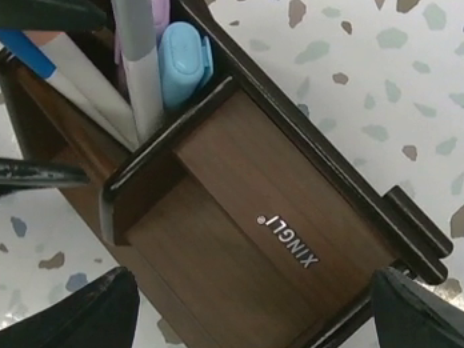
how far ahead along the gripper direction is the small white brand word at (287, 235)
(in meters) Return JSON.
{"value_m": 0.043}
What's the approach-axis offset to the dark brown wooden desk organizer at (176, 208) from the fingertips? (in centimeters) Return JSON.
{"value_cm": 8.3}
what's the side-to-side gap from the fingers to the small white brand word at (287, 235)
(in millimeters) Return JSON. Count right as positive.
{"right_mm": 13}
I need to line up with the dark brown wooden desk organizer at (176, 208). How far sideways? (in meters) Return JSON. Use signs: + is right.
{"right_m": -0.038}
